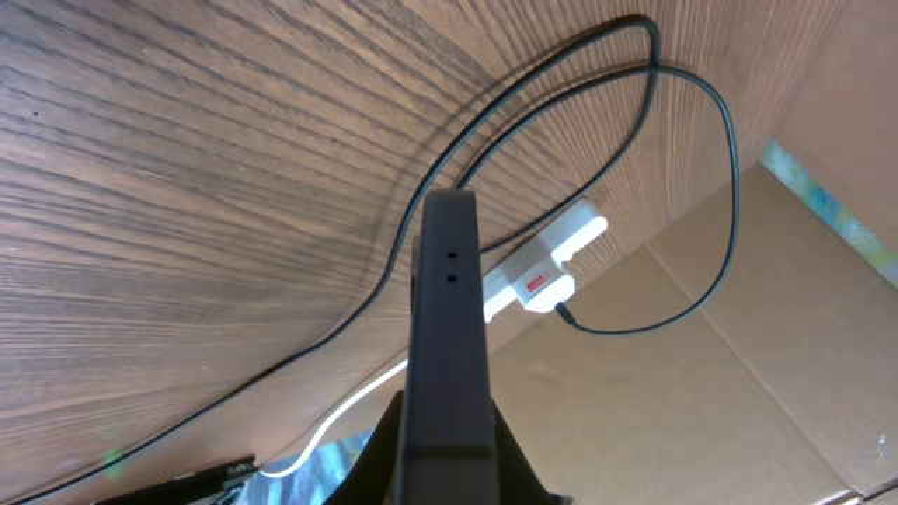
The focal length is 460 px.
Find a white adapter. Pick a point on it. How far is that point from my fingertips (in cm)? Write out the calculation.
Where the fingertips would meet: pixel (445, 414), depth ≈ 9.5 cm
White adapter: pixel (528, 279), depth ≈ 41.2 cm
Ahead = object depth − fingertip depth = 41.2 − 9.5 = 31.7 cm
Right of the fingertips ≈ 7.1 cm
Down from the fingertips ≈ -1.0 cm
Total distance = √(ahead² + right² + down²) = √(31.7² + 7.1² + (-1.0)²) = 32.5 cm
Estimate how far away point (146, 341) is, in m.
0.24
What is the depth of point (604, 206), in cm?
47.4
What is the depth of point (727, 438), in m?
0.67
